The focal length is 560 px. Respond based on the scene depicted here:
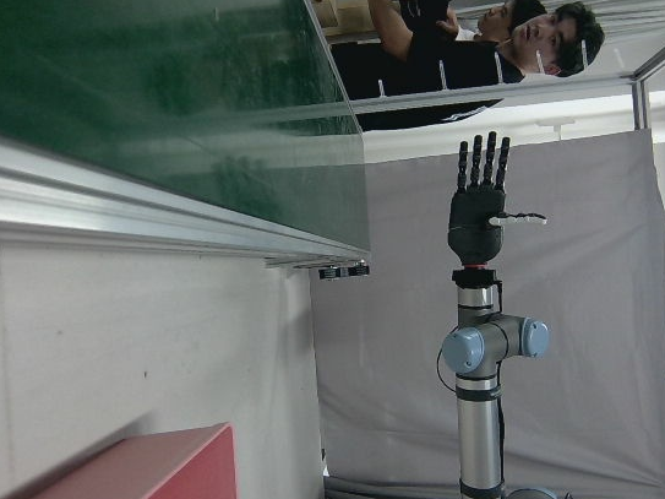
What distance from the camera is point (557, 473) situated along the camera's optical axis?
144.6cm

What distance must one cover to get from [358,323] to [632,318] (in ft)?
2.351

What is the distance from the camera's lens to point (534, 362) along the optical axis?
1.466 meters

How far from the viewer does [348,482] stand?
4.990ft

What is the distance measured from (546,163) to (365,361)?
72.6 cm

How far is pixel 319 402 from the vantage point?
5.095 ft

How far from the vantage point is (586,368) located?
1.444m

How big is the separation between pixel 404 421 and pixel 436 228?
20.74 inches

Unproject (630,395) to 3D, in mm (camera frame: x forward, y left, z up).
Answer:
(1428, -766, -375)

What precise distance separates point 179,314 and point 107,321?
161 mm

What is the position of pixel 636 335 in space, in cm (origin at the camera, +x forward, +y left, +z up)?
(143.9, -78.7, -22.2)

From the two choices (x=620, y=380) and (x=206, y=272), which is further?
(x=620, y=380)

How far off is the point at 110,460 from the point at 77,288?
0.156m

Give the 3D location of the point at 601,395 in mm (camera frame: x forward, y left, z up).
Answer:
(1435, -696, -377)

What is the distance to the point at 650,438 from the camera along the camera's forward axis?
1.420m

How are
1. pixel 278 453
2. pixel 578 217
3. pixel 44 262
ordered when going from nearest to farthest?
pixel 44 262, pixel 278 453, pixel 578 217

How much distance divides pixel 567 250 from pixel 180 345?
1124 mm

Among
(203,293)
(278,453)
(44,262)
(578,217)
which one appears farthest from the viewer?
(578,217)

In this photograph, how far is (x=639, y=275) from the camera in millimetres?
1448

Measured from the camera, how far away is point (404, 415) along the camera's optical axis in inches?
59.51

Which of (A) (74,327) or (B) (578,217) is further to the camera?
(B) (578,217)

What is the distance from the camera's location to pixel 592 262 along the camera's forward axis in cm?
146.2

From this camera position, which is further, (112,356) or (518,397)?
(518,397)
